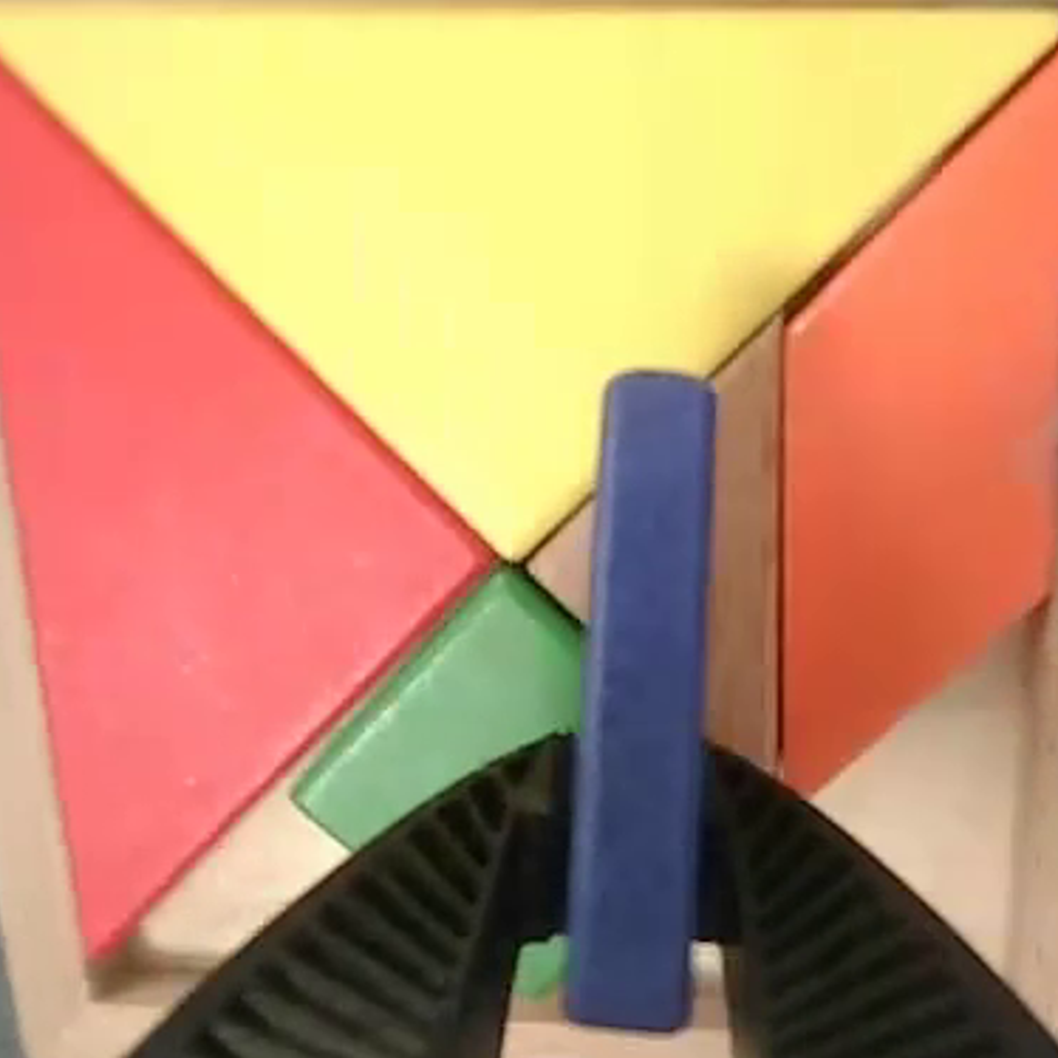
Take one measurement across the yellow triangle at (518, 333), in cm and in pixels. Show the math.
Physical size ≈ 5.1 cm
Edges: (517, 555), (520, 7)
Apparent size = √((520 − 517)² + (555 − 7)²) = 548 px
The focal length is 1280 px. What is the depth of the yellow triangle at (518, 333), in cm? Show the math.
Distance from the camera = focal length × physical size / apparent size = 1280 × 5.1 / 548 = 11.9 cm
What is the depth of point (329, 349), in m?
0.127
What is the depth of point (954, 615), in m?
0.127
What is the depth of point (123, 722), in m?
0.141
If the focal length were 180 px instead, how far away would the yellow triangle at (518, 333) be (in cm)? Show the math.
Distance from the camera = focal length × physical size / apparent size = 180 × 5.1 / 548 = 1.7 cm
